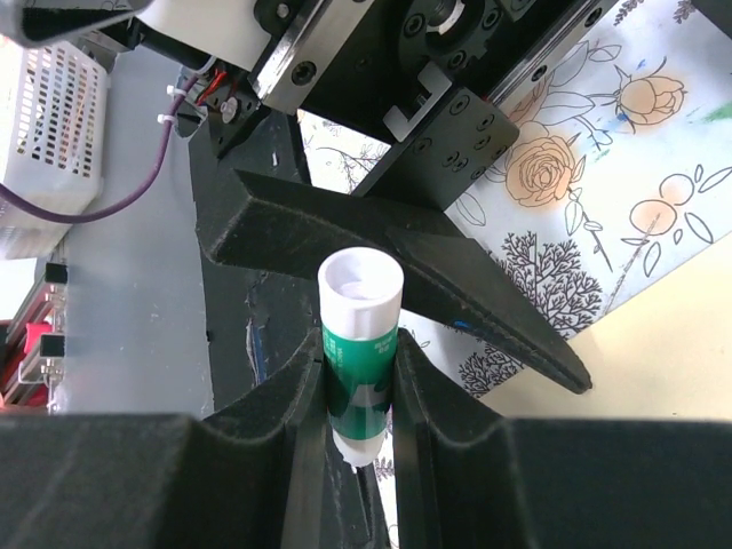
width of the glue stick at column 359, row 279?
18 millimeters

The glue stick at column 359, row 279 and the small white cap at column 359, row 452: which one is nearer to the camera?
The glue stick

